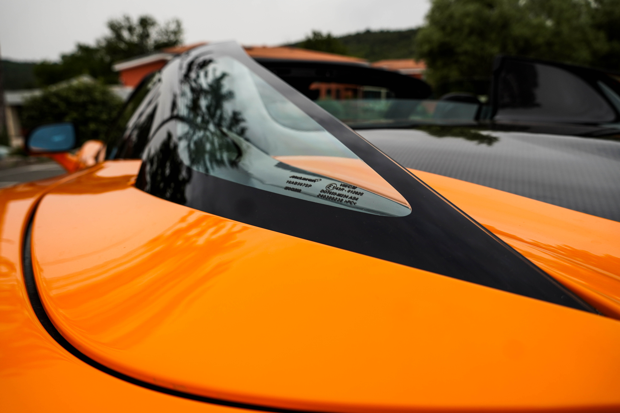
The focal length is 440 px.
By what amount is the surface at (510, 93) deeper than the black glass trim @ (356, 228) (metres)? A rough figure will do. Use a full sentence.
Relative to the black glass trim @ (356, 228), the surface at (510, 93) is further back by 0.73 m.

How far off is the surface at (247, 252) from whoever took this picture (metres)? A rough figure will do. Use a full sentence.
Relative to the camera, the surface at (247, 252) sits at a depth of 0.57 m.

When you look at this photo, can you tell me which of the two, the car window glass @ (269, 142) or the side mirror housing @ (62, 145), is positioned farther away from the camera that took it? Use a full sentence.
Between the car window glass @ (269, 142) and the side mirror housing @ (62, 145), the object deeper in the scene is the side mirror housing.

